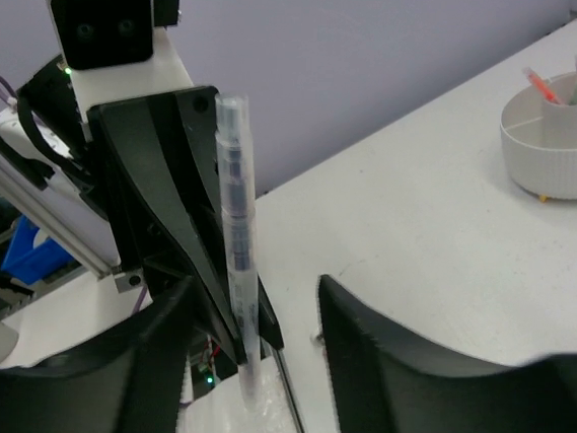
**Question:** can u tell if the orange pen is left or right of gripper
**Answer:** I'm going with right.

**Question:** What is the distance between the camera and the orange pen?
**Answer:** 0.43 m from the camera.

